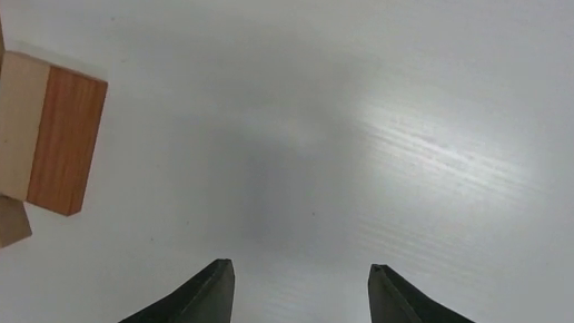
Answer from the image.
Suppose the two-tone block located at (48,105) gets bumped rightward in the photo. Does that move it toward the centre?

yes

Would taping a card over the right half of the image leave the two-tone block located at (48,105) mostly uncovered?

yes

